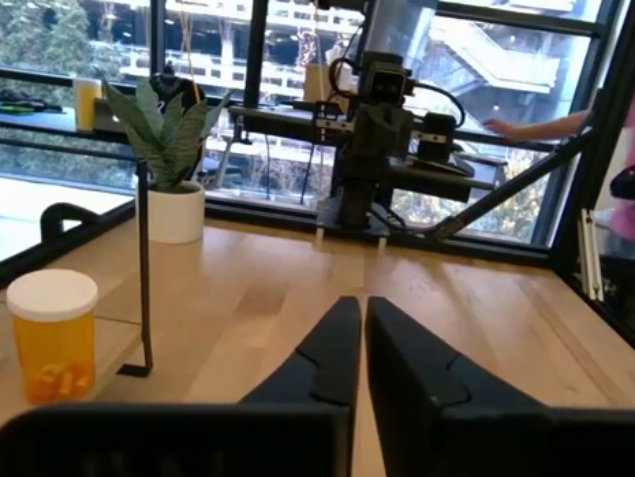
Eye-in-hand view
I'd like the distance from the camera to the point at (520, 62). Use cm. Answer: about 323.5 centimetres
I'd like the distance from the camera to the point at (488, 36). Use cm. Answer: about 320.3 centimetres
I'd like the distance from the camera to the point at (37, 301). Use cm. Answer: about 24.6 centimetres
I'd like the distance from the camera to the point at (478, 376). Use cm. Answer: about 6.6 centimetres
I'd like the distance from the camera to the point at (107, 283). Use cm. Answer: about 50.9 centimetres
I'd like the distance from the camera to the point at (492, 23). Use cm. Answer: about 318.2 centimetres
